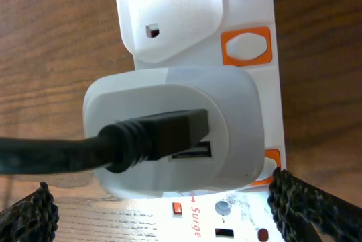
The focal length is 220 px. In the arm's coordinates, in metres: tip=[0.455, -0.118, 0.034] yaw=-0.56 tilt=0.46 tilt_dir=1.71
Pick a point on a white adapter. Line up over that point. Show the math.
White adapter: at (193, 97)
Going straight down, the gripper lands at: (176, 170)
Offset right in the image: about 0.020 m
Offset up in the image: about 0.044 m
Image right, in the arm's axes = (cos(yaw), sin(yaw)) = (cos(-0.56), sin(-0.56)) = (0.847, -0.531)
Image up, in the arm's axes = (-sin(yaw), cos(yaw)) = (0.531, 0.847)
Move = offset right * image right + offset up * image up = 0.020 * (0.847, -0.531) + 0.044 * (0.531, 0.847) = (0.040, 0.027) m
New position = tip + move = (0.455, -0.118) + (0.040, 0.027) = (0.495, -0.091) m
Length of the move = sqrt(0.040^2 + 0.027^2) = 0.048 m
Lined up before moving (within 0.02 m)? 0.048 >= 0.02, so no
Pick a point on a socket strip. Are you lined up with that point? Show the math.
Socket strip: at (230, 215)
Going straight down, the gripper lands at: (176, 170)
Offset right in the image: about 0.032 m
Offset up in the image: about -0.009 m
Image right, in the arm's axes = (cos(yaw), sin(yaw)) = (cos(-0.56), sin(-0.56)) = (0.847, -0.531)
Image up, in the arm's axes = (-sin(yaw), cos(yaw)) = (0.531, 0.847)
Move = offset right * image right + offset up * image up = 0.032 * (0.847, -0.531) + (-0.009) * (0.531, 0.847) = (0.022, -0.025) m
New position = tip + move = (0.455, -0.118) + (0.022, -0.025) = (0.477, -0.143) m
Length of the move = sqrt(0.022^2 + (-0.025)^2) = 0.033 m
Lined up (within 0.02 m)? 0.033 >= 0.02, so no
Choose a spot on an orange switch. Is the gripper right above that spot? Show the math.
Orange switch: at (247, 46)
Going straight down, the gripper lands at: (176, 170)
Offset right in the image: about 0.037 m
Offset up in the image: about 0.067 m
Image right, in the arm's axes = (cos(yaw), sin(yaw)) = (cos(-0.56), sin(-0.56)) = (0.847, -0.531)
Image up, in the arm's axes = (-sin(yaw), cos(yaw)) = (0.531, 0.847)
Move = offset right * image right + offset up * image up = 0.037 * (0.847, -0.531) + 0.067 * (0.531, 0.847) = (0.067, 0.037) m
New position = tip + move = (0.455, -0.118) + (0.067, 0.037) = (0.522, -0.081) m
Length of the move = sqrt(0.067^2 + 0.037^2) = 0.077 m
Lined up (within 0.02 m)? 0.077 >= 0.02, so no
